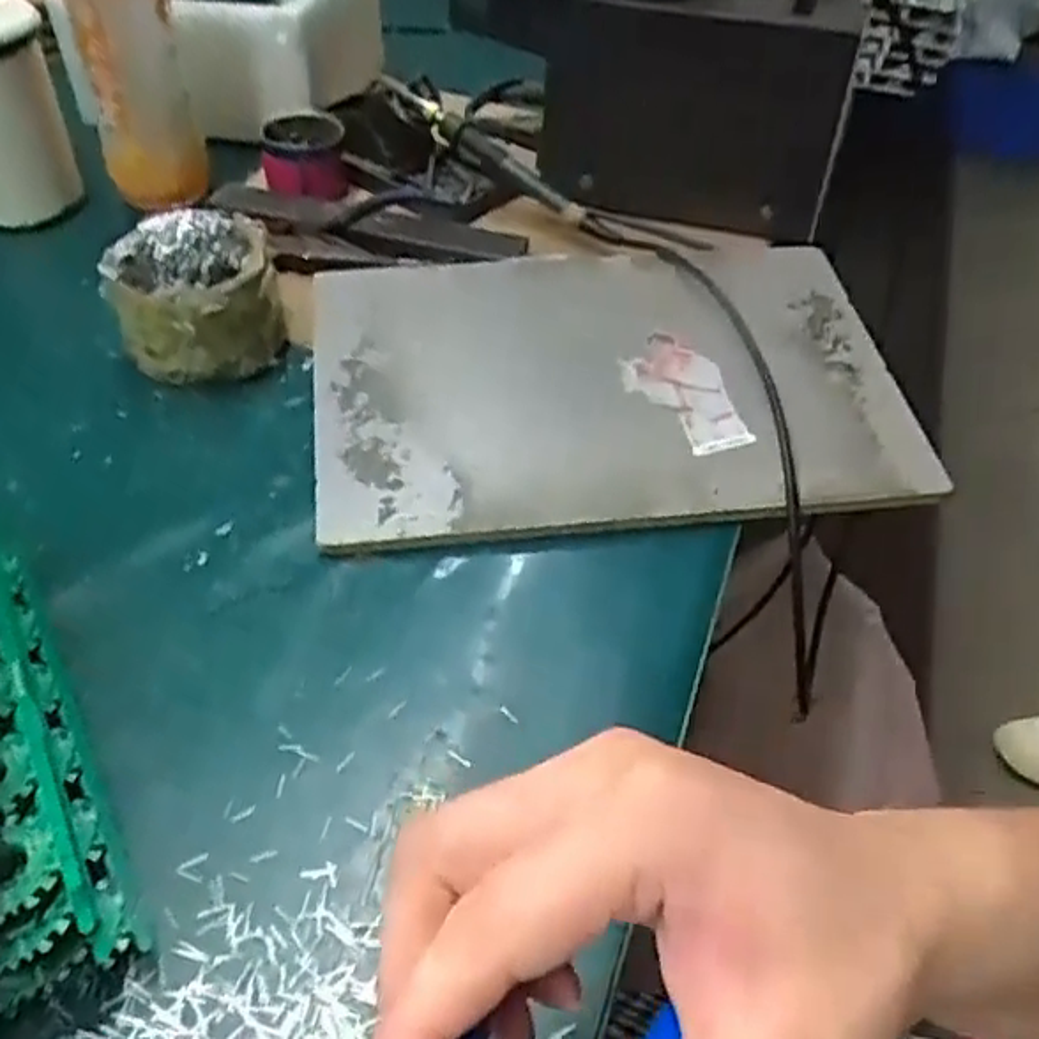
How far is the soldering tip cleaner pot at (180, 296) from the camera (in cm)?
53.2
